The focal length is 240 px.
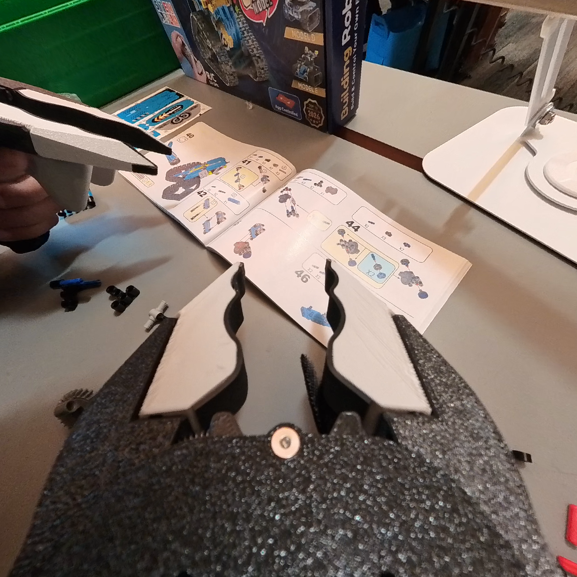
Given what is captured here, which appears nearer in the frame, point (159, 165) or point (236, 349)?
point (236, 349)

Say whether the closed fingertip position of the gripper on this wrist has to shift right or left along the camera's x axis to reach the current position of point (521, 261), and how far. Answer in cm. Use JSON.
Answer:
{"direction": "right", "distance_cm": 18.0}

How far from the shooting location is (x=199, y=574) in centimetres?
3.6

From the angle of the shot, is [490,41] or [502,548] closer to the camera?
[502,548]

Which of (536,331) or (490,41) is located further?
(490,41)

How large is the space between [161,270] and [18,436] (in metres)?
0.144

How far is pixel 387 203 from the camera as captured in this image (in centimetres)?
22.9

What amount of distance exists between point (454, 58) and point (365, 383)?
154.6 cm

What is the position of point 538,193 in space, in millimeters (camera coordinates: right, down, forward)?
(217, -82, 211)

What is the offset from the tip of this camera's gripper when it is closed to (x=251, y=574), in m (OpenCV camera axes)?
(-0.005, 0.058, -0.116)

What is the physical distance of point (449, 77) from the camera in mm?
1186

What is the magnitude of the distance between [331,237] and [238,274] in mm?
111

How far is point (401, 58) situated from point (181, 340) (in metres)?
2.124

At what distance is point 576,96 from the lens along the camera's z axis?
136.1 centimetres

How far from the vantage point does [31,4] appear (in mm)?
397

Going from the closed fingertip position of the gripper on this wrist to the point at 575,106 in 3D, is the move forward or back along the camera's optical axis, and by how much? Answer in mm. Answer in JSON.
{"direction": "forward", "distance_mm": 1164}

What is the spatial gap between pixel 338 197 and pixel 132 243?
0.666 ft

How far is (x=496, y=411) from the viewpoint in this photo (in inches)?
5.56

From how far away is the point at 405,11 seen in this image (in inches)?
56.68

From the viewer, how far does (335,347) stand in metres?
0.079

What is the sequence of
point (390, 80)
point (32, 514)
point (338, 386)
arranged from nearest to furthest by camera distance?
point (338, 386) → point (32, 514) → point (390, 80)

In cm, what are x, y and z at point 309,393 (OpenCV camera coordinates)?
(1.3, 6.8, 15.6)

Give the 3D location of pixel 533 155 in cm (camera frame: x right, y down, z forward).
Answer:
(23.6, -12.8, 23.4)

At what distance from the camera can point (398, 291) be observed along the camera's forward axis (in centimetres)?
18.3

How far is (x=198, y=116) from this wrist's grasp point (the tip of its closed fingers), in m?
0.325

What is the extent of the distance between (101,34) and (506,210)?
1.816 feet

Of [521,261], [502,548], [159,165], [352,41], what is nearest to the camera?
[502,548]
